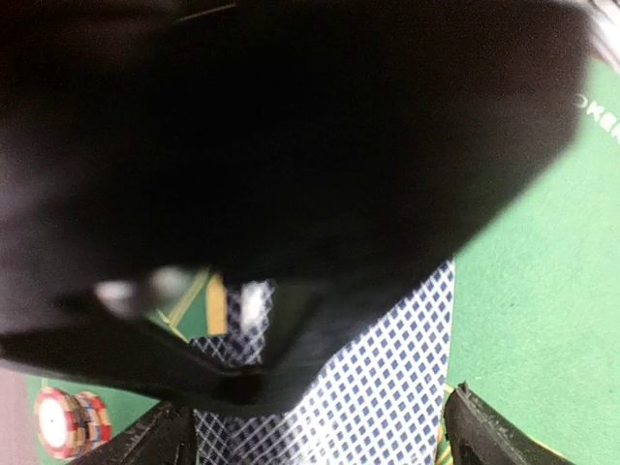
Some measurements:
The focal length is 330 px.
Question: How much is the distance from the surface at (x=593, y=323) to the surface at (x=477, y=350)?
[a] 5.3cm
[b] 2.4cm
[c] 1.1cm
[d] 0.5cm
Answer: a

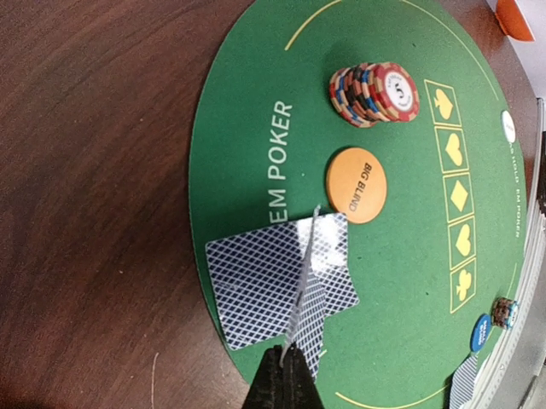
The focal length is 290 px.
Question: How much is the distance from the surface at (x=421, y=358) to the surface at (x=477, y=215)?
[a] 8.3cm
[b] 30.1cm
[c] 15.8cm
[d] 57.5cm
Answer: c

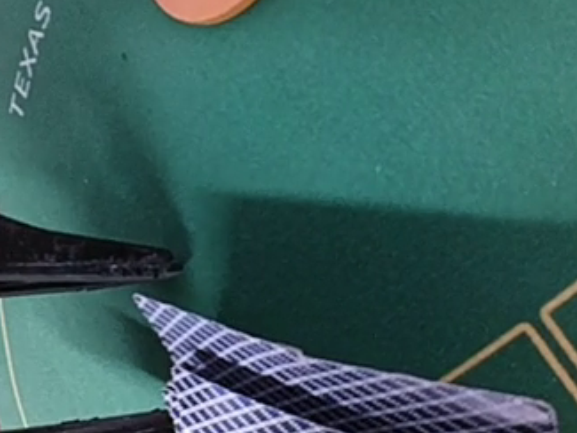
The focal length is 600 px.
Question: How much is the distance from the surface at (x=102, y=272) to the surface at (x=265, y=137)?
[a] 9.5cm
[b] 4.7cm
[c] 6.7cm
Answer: b

